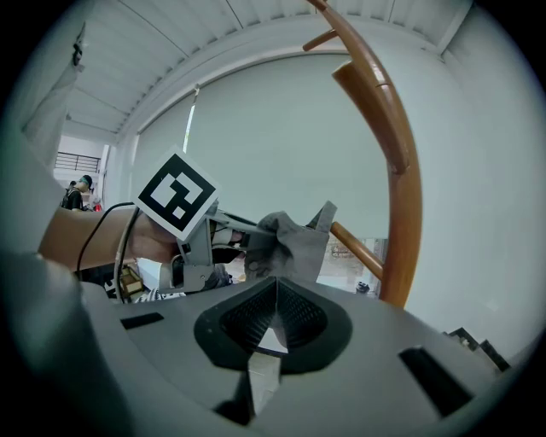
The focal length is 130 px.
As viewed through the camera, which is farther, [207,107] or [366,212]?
[207,107]

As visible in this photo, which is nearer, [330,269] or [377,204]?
[377,204]

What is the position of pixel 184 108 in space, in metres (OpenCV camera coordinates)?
(-1.133, -1.294, 1.134)

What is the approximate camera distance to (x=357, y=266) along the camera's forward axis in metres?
0.974

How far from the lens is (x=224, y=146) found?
956 mm

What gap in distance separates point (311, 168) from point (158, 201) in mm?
808

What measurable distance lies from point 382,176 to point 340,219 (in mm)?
396

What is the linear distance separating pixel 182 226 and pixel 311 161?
0.814m

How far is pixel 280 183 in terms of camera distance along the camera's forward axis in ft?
2.740

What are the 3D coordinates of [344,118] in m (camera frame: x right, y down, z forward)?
(0.466, -0.655, 0.711)

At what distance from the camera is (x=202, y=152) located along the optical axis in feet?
3.371

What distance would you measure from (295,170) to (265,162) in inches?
8.58

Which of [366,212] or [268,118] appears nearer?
[366,212]

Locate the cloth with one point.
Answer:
(299,242)

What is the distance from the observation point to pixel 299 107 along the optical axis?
787 mm

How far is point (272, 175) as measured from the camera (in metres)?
0.849

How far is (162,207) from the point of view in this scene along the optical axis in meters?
0.100

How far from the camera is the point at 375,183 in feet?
2.225
